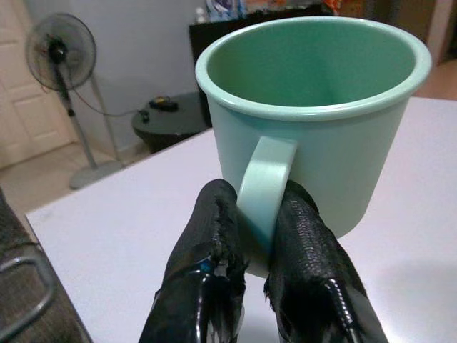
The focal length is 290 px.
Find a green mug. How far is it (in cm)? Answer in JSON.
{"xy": [313, 122], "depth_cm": 8.1}
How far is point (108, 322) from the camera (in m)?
0.26
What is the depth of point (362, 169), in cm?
10.2
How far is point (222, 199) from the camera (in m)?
0.08
